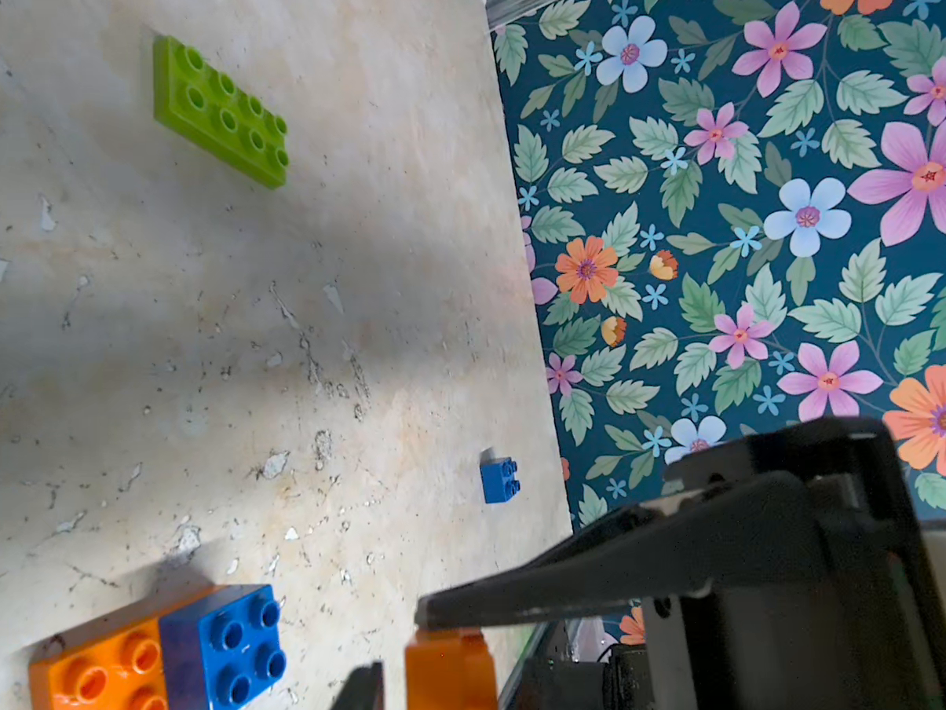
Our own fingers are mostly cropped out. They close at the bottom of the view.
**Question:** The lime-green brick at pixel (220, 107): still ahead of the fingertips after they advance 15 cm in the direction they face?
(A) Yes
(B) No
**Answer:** (A)

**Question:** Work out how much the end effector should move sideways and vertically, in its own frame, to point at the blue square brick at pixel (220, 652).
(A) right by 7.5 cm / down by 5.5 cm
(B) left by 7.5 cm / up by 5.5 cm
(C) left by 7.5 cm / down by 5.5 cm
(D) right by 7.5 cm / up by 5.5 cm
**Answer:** (C)

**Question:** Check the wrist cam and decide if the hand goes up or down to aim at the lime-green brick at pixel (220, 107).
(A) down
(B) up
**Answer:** (B)

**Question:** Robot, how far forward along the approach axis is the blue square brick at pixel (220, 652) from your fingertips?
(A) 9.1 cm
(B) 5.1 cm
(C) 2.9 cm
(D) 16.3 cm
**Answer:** (B)

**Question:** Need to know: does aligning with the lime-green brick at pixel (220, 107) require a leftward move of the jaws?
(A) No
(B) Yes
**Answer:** (B)

